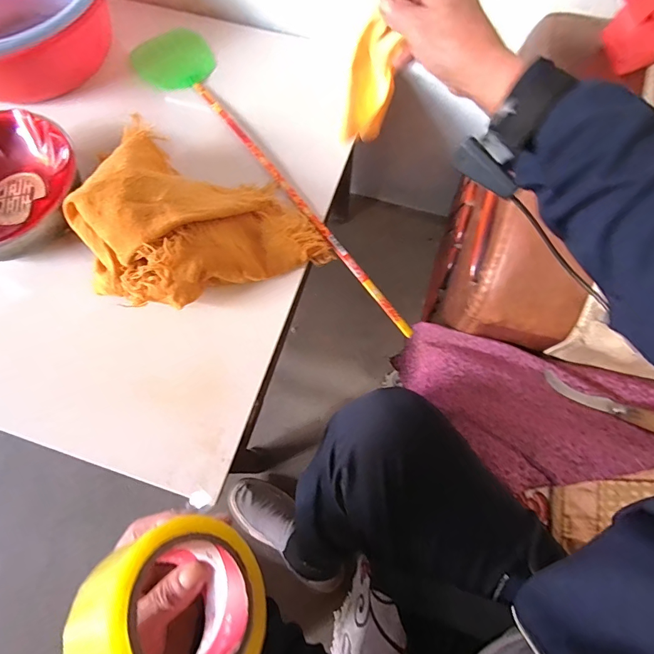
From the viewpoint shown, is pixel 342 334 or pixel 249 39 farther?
pixel 342 334

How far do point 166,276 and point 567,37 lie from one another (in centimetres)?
57.5

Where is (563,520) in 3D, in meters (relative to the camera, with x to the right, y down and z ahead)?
(0.280, 0.229, 0.465)

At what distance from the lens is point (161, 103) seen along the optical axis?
2.151 ft

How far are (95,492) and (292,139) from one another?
0.821m

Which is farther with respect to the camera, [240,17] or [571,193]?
[240,17]

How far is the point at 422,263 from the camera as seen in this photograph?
105.0 centimetres

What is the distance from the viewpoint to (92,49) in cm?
62.7

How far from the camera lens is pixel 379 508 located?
1.396ft

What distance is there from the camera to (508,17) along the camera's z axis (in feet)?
1.993

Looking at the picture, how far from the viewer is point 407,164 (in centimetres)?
94.4

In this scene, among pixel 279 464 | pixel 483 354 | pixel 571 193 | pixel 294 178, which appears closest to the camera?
pixel 571 193

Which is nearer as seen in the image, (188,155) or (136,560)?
(136,560)

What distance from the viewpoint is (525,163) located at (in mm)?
328

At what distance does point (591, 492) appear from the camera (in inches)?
18.38

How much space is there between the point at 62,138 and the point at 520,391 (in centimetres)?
70.3

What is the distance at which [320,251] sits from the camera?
56.3 centimetres

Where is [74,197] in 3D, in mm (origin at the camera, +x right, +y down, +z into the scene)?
(-300, -154, 466)

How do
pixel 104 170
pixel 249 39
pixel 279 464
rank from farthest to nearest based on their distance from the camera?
pixel 279 464
pixel 249 39
pixel 104 170

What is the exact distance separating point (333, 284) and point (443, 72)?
62.0 centimetres

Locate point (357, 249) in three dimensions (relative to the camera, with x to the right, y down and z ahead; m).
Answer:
(0.082, -0.209, 1.054)

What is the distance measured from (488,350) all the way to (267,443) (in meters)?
0.537

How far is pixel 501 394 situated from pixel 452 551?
0.211 m
